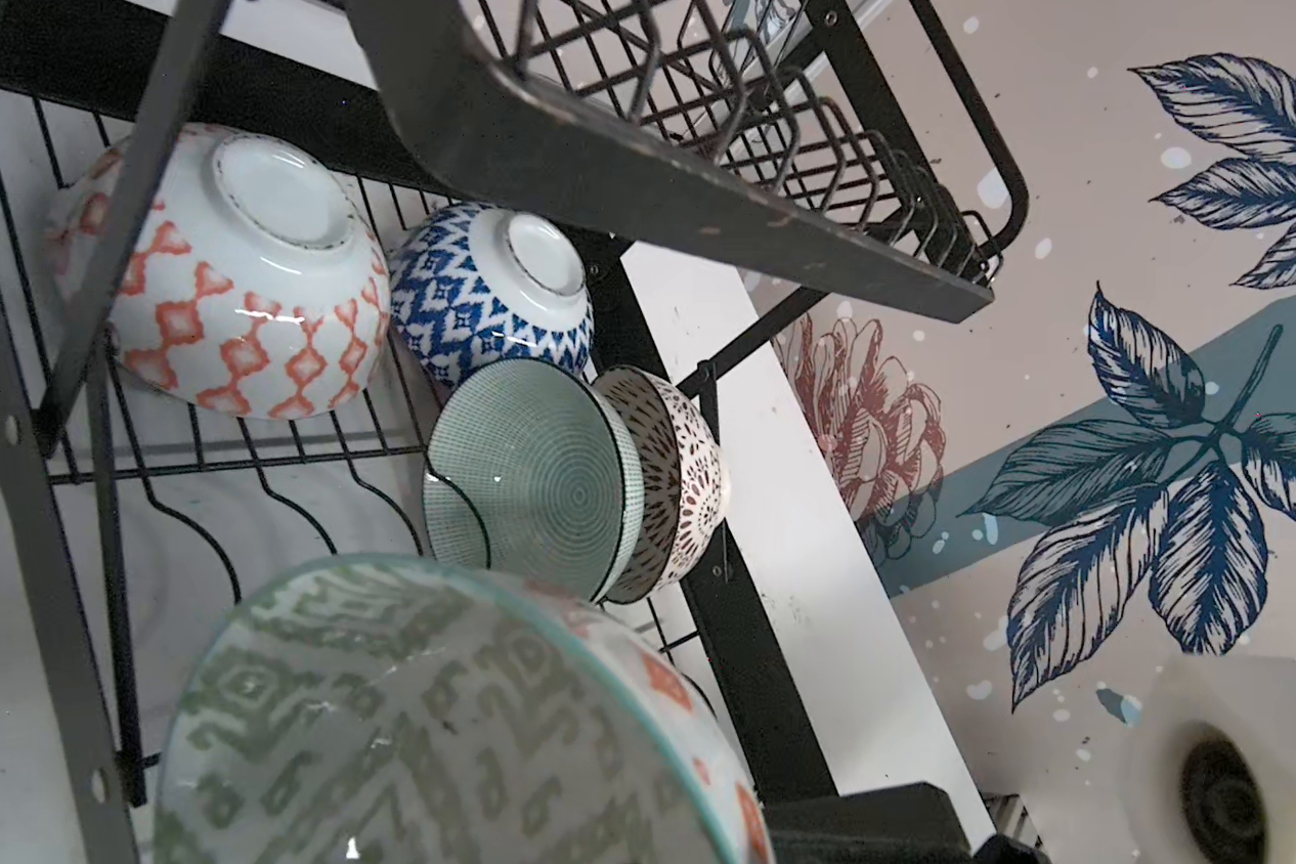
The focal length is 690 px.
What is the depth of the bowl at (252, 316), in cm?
24.6
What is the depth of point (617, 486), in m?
0.290
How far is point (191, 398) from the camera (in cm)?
25.4
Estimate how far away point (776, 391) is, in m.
0.656
